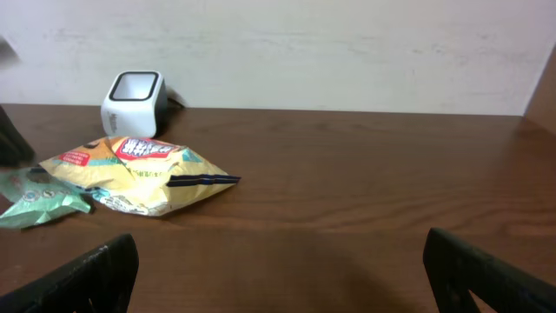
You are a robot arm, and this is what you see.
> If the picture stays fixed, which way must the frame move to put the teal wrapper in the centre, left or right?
left
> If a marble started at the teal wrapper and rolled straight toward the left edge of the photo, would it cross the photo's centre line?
no
